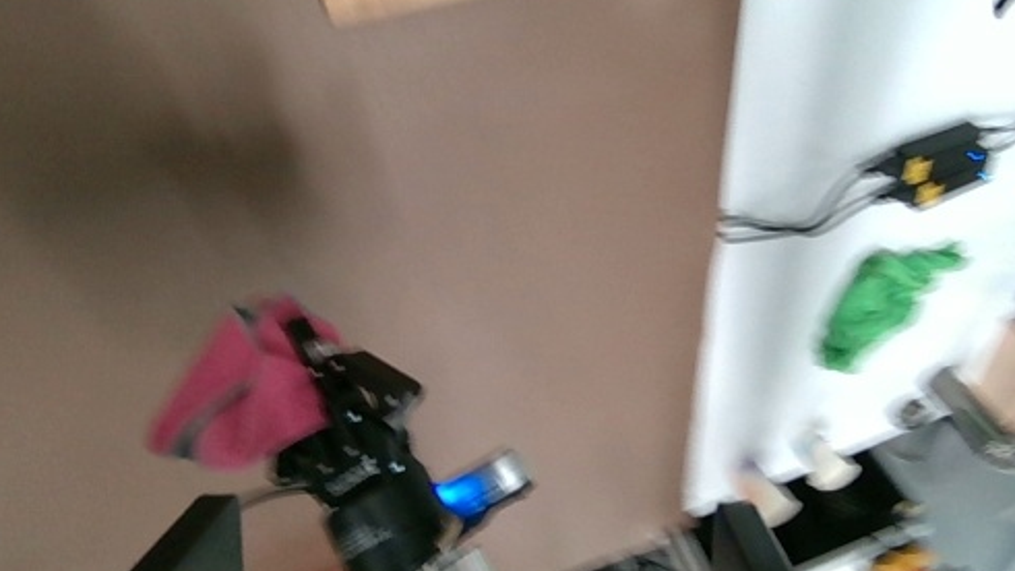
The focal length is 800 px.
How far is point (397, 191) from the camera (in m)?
0.69
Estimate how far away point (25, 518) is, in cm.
77.4
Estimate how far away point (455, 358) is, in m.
0.86
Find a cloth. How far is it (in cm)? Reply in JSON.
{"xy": [879, 301], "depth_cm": 108.7}
